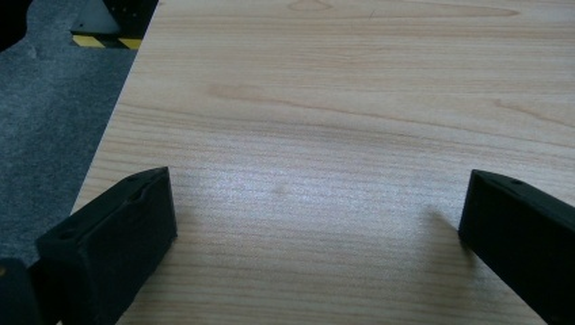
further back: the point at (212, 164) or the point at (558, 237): The point at (212, 164).
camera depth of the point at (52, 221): 78.0 cm.
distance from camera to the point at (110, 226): 6.0 cm.
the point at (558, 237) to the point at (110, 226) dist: 9.0 cm.
